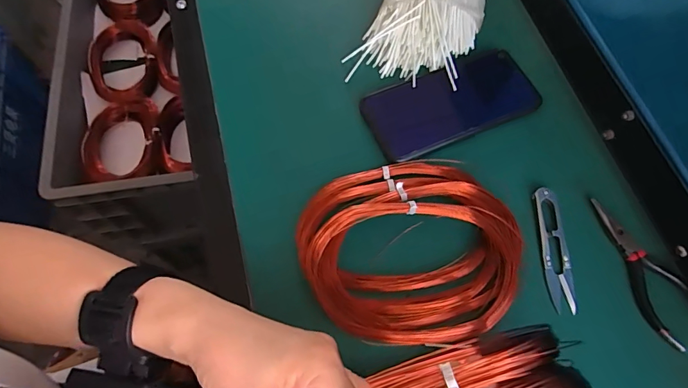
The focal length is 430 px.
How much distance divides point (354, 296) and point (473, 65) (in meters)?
0.26

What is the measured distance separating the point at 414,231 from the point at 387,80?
0.533 ft

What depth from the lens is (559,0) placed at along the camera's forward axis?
44.5cm

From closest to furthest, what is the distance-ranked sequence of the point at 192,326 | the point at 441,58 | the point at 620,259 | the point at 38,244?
the point at 192,326 → the point at 38,244 → the point at 620,259 → the point at 441,58

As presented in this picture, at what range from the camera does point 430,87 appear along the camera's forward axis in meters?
0.41

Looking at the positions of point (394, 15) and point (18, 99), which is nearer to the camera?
point (394, 15)

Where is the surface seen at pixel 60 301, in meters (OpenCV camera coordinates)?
(-0.177, 0.067, 0.267)

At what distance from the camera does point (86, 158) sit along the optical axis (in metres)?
0.74

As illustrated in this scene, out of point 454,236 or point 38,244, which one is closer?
point 38,244

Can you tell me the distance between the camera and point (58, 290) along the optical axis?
0.874 ft

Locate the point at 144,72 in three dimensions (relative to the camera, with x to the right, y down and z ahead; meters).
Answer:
(-0.394, -0.241, 0.847)

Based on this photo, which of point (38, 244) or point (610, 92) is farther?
point (610, 92)

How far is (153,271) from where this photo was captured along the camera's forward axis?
0.27 metres

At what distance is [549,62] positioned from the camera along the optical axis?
439mm

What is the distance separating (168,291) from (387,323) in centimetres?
16.0

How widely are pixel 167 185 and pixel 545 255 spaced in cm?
53.3

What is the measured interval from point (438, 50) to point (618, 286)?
0.872ft

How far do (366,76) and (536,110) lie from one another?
167mm

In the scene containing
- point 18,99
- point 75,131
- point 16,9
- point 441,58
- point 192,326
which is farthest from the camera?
point 16,9

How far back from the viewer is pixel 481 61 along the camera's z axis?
16.90 inches

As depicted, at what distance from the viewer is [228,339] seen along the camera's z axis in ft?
0.78

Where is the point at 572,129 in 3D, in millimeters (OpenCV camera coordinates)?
(216, -61, 405)

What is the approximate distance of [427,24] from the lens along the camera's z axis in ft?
1.41
